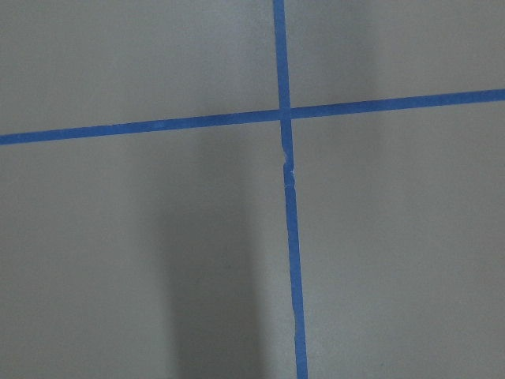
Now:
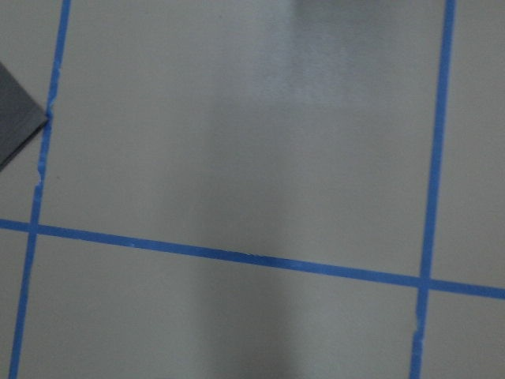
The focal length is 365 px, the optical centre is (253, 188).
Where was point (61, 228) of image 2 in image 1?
out of view
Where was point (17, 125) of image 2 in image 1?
out of view
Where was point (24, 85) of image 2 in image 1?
out of view
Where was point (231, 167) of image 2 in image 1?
[80, 43]
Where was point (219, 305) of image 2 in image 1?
[94, 184]
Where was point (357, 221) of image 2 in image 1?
[212, 69]
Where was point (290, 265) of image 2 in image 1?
[155, 129]
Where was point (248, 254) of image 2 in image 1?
[112, 127]
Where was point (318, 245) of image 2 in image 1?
[179, 103]
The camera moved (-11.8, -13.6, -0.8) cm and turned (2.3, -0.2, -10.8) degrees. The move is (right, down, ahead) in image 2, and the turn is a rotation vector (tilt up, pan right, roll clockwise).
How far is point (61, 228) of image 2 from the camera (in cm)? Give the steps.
Same point in image 1: out of view, so can't triangulate
Depth ≈ 38.7 cm
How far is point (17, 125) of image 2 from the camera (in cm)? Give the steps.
Same point in image 1: out of view, so can't triangulate
Depth ≈ 39.7 cm
